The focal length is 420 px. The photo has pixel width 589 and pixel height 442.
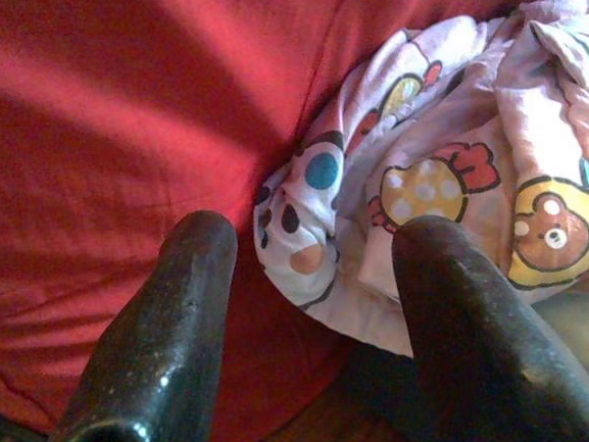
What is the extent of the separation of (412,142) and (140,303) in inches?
12.10

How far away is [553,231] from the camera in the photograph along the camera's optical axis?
0.257 metres

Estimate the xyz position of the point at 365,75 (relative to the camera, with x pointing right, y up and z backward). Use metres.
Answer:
(0.058, 0.121, -0.340)

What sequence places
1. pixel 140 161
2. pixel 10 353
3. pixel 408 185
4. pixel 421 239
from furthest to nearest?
pixel 408 185 > pixel 10 353 > pixel 140 161 > pixel 421 239

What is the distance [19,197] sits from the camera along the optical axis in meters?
0.156

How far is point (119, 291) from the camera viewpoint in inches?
10.19

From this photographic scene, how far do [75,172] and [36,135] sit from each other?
0.026 m

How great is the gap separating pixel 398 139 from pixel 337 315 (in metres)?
0.160

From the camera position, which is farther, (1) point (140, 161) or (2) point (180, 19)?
(1) point (140, 161)

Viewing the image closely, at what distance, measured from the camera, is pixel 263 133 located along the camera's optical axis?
27.5 cm

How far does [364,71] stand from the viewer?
1.131 feet

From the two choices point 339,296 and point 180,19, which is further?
point 339,296

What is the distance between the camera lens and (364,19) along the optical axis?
11.85 inches

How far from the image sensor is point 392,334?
14.31 inches

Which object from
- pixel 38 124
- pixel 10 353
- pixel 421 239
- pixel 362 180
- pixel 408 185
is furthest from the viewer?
pixel 362 180

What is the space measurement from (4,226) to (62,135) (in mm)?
51

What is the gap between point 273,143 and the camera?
301 millimetres

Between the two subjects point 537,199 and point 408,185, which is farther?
point 408,185

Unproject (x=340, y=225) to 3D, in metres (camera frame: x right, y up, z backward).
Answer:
(0.038, -0.004, -0.356)

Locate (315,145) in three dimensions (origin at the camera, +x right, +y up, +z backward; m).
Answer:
(0.016, 0.058, -0.316)

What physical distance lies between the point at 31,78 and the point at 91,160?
0.046m

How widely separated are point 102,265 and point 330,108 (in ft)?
0.693

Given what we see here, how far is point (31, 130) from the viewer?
0.444ft
